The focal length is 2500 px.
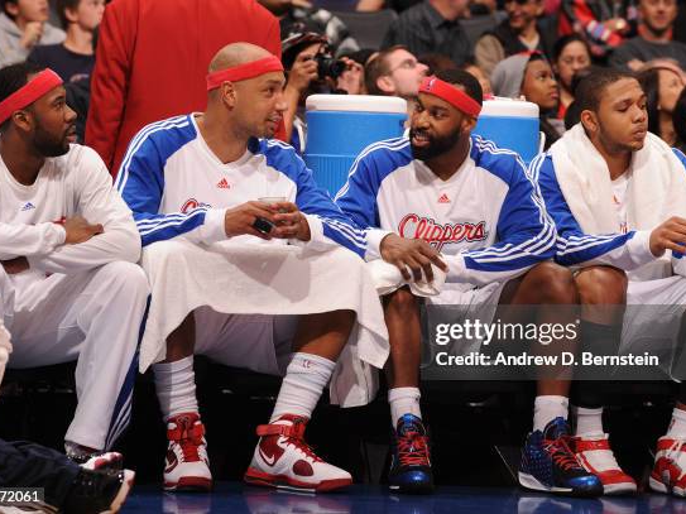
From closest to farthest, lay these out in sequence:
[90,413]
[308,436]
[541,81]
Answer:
[90,413], [308,436], [541,81]

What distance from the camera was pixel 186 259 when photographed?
8123 millimetres

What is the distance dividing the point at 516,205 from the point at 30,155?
1808 millimetres

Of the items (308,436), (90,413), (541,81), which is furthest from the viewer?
(541,81)

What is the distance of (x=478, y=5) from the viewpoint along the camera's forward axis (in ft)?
58.0

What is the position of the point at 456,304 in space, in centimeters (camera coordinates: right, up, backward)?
(40, -17, -888)

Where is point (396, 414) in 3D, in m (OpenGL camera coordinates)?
(0.18, -0.53, -8.32)

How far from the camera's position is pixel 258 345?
855 cm

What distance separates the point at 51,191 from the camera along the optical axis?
8277 millimetres

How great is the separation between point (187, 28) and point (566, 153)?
174 centimetres

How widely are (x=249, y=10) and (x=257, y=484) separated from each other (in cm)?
272

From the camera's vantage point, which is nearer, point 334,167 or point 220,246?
point 220,246

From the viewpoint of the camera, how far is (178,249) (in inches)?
320

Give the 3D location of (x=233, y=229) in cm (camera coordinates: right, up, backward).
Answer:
(-36, 9, -807)

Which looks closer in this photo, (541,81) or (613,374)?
(613,374)

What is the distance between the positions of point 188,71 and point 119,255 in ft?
7.38

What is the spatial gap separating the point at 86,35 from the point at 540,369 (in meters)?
6.07

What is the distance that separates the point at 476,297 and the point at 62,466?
2712 mm

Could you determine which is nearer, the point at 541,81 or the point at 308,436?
the point at 308,436

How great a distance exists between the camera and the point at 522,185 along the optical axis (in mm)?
8992

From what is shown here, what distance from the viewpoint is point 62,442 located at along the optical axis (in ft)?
29.8

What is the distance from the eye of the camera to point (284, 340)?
28.3 ft

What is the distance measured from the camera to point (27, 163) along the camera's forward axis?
8.23 metres
